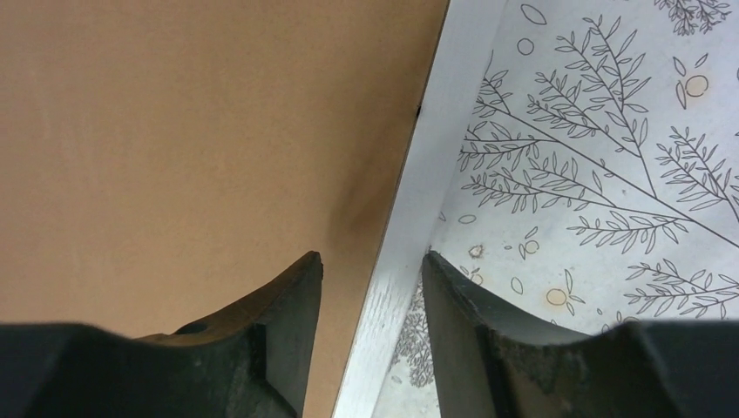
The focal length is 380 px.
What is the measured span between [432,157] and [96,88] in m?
0.15

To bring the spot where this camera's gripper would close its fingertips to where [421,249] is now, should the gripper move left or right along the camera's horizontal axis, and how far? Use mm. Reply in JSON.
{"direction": "right", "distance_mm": 22}

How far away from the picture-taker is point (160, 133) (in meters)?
0.17

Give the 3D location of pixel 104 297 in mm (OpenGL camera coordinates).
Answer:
(-144, -45, -199)

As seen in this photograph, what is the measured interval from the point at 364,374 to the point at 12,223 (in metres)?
0.20

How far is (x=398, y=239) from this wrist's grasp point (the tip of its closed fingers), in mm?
22

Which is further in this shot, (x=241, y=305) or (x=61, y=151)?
(x=61, y=151)

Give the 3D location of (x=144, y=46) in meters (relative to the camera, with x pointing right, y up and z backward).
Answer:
(-0.098, 0.071, -0.159)

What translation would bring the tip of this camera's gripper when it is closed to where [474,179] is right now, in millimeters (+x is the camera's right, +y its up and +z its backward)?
(45, 33, -13)

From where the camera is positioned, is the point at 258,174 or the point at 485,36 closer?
the point at 485,36

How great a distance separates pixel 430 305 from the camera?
12.9 cm

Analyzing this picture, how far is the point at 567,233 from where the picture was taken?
16.0 centimetres

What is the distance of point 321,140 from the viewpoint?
0.16 m

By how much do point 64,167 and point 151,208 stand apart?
0.158 ft

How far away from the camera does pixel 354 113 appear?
0.15 metres

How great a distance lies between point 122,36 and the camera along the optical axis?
0.16 metres

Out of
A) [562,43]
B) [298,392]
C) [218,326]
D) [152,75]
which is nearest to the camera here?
[218,326]

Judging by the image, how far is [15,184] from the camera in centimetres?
18.9

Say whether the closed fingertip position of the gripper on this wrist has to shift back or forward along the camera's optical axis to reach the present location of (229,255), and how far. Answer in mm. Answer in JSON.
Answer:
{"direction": "forward", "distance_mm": 31}

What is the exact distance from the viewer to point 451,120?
0.15m

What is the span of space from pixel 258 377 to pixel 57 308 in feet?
0.67

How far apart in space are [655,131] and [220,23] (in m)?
0.18

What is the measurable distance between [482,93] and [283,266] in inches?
4.61

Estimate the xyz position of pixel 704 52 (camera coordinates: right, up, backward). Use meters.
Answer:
(0.118, 0.057, -0.133)

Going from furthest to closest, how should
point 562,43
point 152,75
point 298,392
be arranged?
point 152,75, point 562,43, point 298,392

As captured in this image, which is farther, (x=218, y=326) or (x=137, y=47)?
(x=137, y=47)

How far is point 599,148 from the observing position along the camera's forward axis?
0.488 feet
